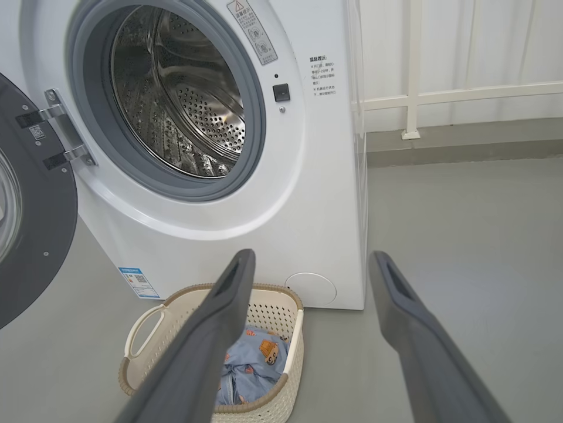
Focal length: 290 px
Query: Give me the depth of the dark skirting strip at (514, 144). (Unit: cm)
Result: 97.2 centimeters
Query: I need the actual distance from the white railing at (514, 91) to the spot at (553, 104), not the on-screen one. (Unit: cm)
Result: 23.2 centimeters
Query: depth check: the white railing at (514, 91) vs the spot at (77, 175), which is farther
Result: the white railing at (514, 91)
Query: how far the dark skirting strip at (514, 144) from the spot at (41, 140)
(Unit: cm)
Result: 132.3 centimeters
